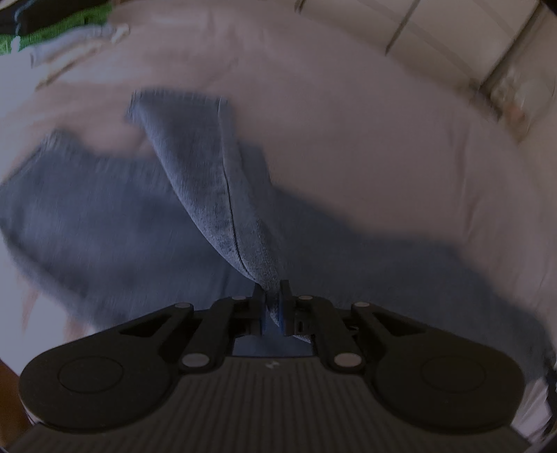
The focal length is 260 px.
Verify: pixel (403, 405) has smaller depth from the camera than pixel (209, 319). Yes.
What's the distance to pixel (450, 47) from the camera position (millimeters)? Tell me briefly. The distance from the camera to pixel (450, 47) is 1262mm.
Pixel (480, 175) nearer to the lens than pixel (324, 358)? No.
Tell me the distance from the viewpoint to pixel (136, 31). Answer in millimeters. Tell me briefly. Pixel (136, 31) sits 411mm from the camera.
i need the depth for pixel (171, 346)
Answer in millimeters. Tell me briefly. Seen from the camera, pixel (171, 346) lies at a depth of 69mm.
